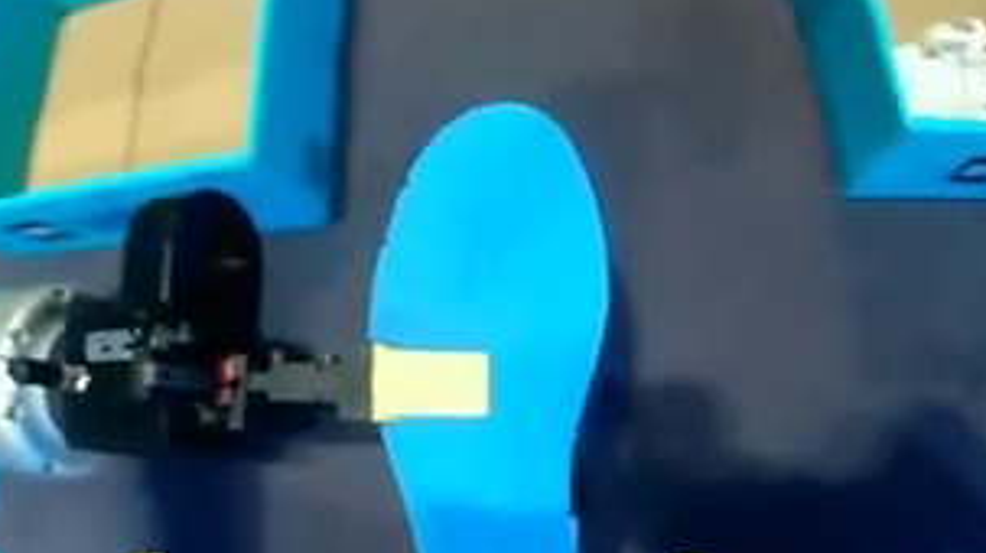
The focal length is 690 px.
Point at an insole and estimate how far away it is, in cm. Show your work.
Pixel: (496, 252)
Edge pixels: (385, 424), (577, 424)
Size in pixels = 577 - 385 = 192 px
Actual size: about 6.8 cm
Distance = focal length * actual size / size in pixels = 690 * 6.8 / 192 = 24.4 cm
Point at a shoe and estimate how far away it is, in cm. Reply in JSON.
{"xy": [968, 73], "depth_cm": 36.3}
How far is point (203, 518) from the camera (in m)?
0.540
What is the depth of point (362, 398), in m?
0.229
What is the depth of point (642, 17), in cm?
51.0
